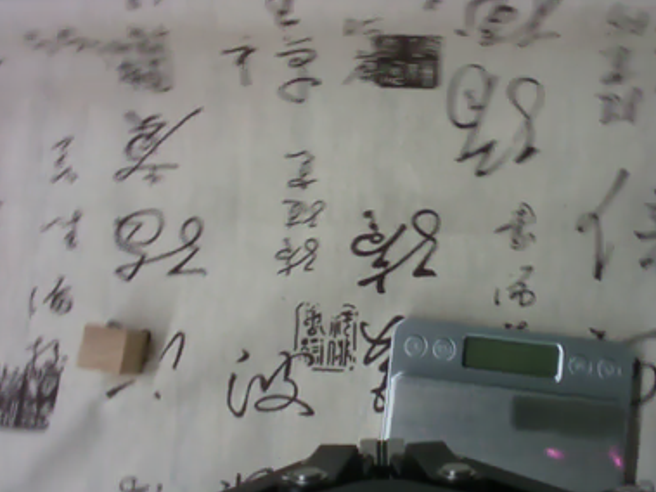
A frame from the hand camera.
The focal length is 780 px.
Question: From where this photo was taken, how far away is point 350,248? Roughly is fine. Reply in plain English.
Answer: From where the picture was taken, point 350,248 is about 35 centimeters away.

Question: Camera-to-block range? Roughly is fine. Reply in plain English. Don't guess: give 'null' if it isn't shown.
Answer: The camera sees the block at a depth of 34 centimeters.

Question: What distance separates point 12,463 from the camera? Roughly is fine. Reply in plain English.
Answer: Judging by eye, point 12,463 is 36 centimeters from the camera.

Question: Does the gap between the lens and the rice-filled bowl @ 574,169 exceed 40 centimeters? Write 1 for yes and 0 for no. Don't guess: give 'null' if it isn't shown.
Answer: null

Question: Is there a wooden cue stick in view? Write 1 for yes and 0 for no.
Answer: 0

